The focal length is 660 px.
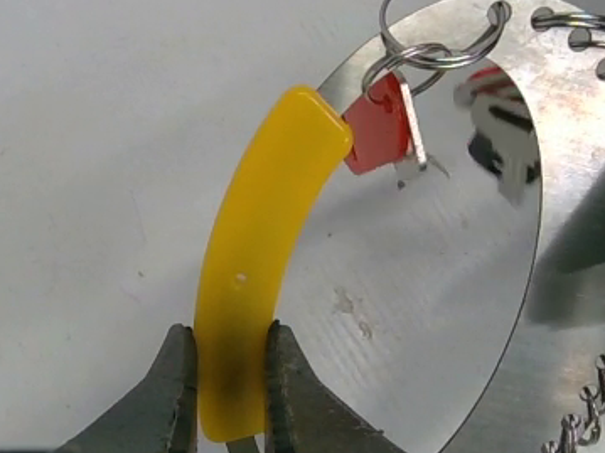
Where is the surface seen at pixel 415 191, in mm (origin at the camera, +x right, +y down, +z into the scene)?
(45, -14, 272)

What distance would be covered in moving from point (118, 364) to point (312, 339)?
77 millimetres

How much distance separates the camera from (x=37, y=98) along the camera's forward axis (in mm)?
278

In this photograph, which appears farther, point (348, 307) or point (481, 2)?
point (348, 307)

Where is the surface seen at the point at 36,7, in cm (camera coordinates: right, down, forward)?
(-11.8, -9.7, 28.7)

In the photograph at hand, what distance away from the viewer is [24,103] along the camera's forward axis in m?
0.277

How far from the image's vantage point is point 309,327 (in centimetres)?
25.9

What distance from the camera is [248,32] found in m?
0.286

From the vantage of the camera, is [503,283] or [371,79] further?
[503,283]

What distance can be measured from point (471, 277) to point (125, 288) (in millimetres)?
137

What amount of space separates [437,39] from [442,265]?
146 mm

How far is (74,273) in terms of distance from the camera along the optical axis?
0.261m

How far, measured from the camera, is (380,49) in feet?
0.441

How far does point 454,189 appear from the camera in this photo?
273mm

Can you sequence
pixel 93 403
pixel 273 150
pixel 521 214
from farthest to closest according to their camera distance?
pixel 521 214, pixel 93 403, pixel 273 150

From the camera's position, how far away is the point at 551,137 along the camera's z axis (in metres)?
0.136

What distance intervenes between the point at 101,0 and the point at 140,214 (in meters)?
0.100

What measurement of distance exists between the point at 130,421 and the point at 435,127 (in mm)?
217

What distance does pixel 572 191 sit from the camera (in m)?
0.138

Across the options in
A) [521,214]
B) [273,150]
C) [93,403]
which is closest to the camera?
[273,150]

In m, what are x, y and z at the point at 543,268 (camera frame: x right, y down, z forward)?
(0.050, 0.009, 0.142)

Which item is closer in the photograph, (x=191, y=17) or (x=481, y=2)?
(x=481, y=2)

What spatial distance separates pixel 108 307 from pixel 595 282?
0.598 feet
